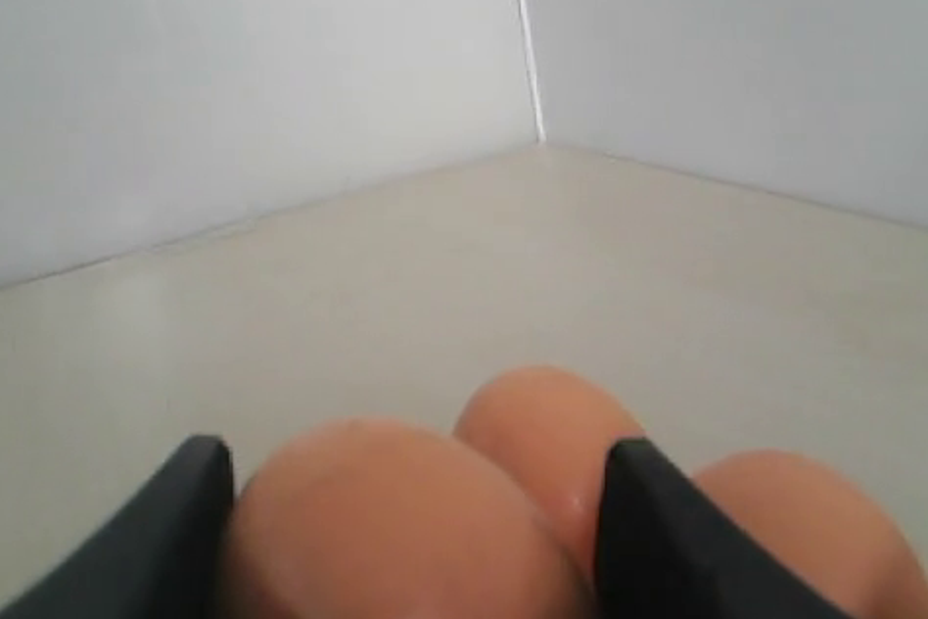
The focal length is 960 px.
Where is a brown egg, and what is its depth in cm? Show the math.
Location: (406, 614)
Edge pixels: (220, 590), (586, 590)
Apparent size = 586 - 220 = 366 px
True size ~ 3.8 cm
Depth = focal length * true size / apparent size = 960 * 3.8 / 366 = 10.0 cm
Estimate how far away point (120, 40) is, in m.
0.593
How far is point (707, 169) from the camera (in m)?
0.545
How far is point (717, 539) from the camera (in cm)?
9.3
